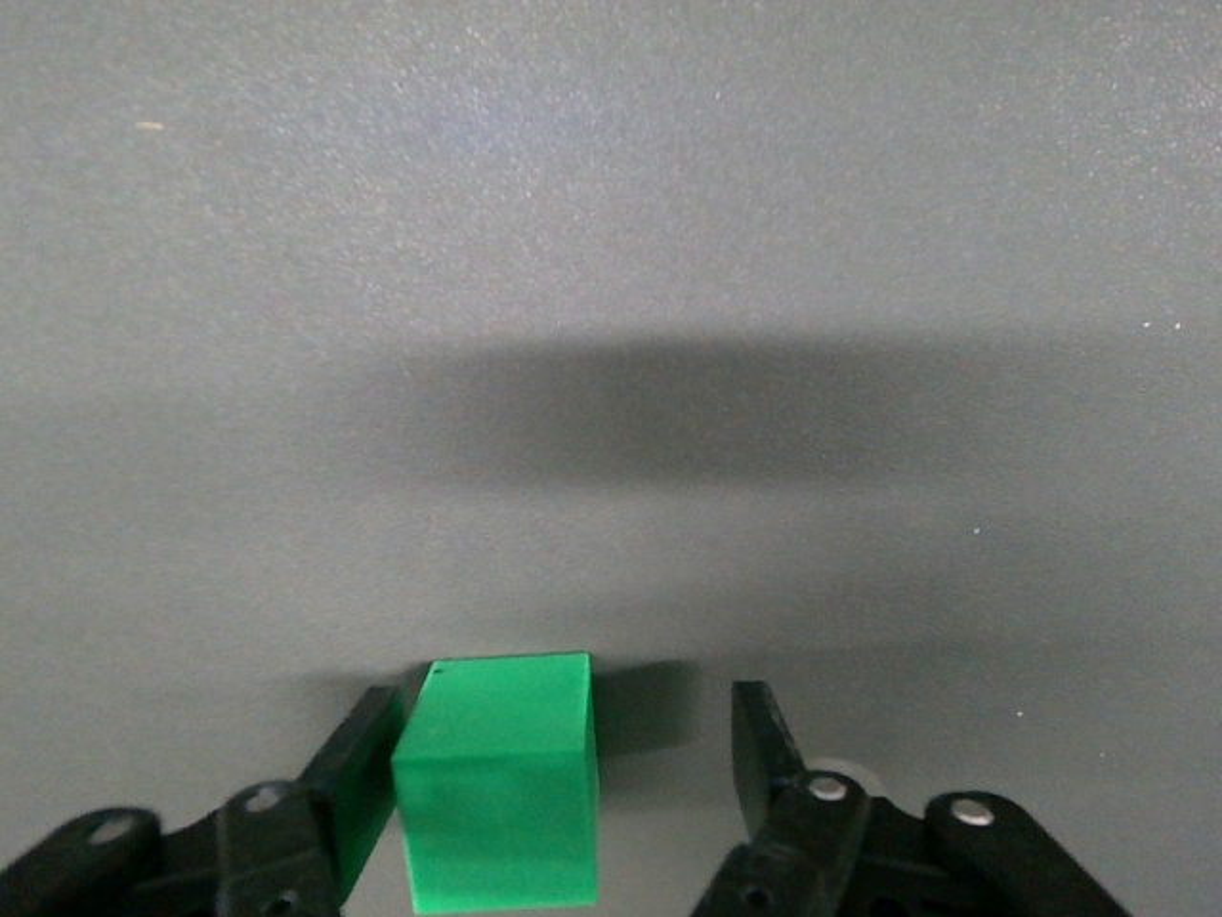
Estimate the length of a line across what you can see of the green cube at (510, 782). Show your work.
Physical size ≈ 3.6 cm
Edges: (395, 789), (595, 778)
Size in pixels = √((595 - 395)² + (789 - 778)²) = 200 px
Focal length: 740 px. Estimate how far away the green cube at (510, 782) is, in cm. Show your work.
Distance = focal length · physical size / size in pixels = 740 · 3.6 / 200 = 13.3 cm
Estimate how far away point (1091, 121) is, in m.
0.134
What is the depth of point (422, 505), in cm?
14.9
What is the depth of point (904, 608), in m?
0.156
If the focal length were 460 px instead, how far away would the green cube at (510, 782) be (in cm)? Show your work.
Distance = focal length · physical size / size in pixels = 460 · 3.6 / 200 = 8.3 cm
